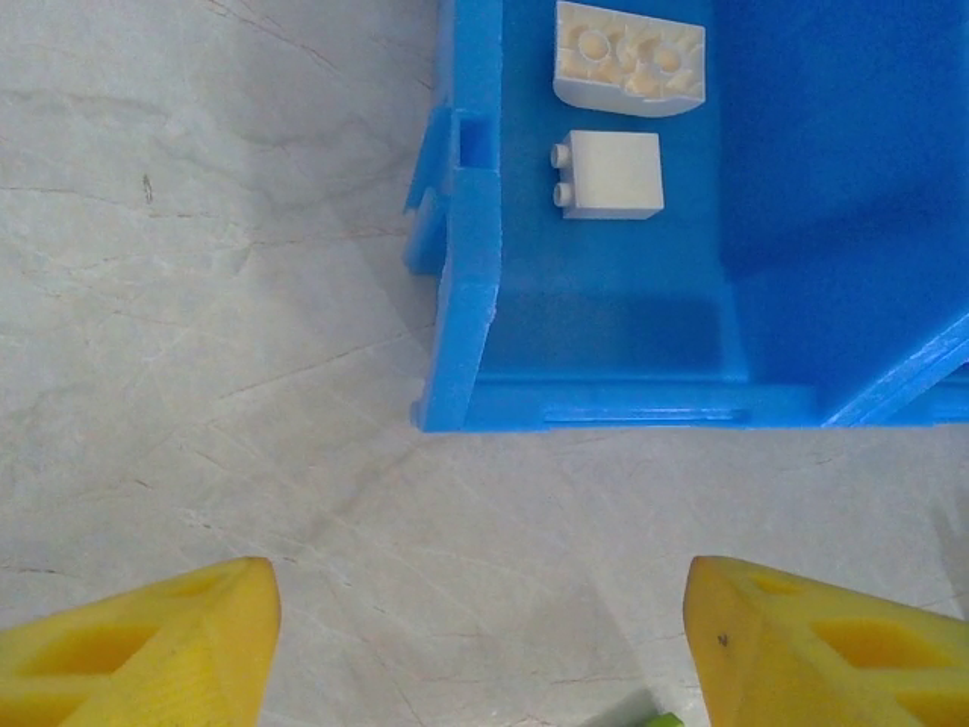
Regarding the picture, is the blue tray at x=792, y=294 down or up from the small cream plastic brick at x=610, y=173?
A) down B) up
A
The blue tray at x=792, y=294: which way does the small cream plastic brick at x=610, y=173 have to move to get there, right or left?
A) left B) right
B
